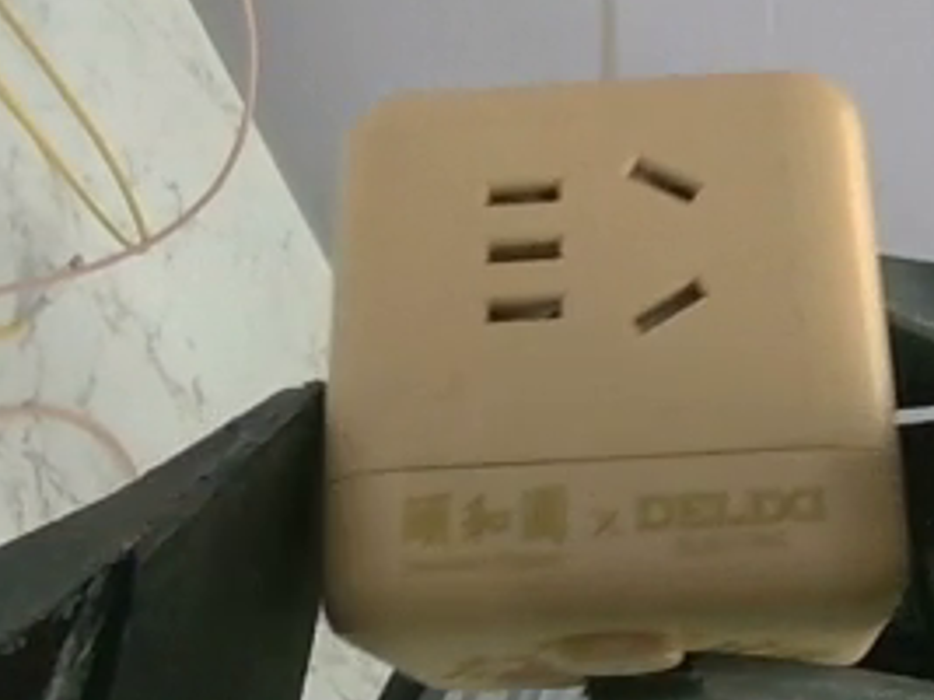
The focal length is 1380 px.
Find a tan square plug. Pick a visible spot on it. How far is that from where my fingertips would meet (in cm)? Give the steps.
Where the fingertips would meet: pixel (656, 418), depth ≈ 14.9 cm
Tan square plug: pixel (617, 442), depth ≈ 12.6 cm
Ahead = object depth - fingertip depth = 12.6 - 14.9 = -2.3 cm
Right of the fingertips ≈ -0.3 cm
Down from the fingertips ≈ -0.1 cm
Distance = √(ahead² + right² + down²) = √((-2.3)² + (-0.3)² + (-0.1)²) = 2.3 cm
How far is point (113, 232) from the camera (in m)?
0.56
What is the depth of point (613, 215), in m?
0.14
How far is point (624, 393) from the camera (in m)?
0.13
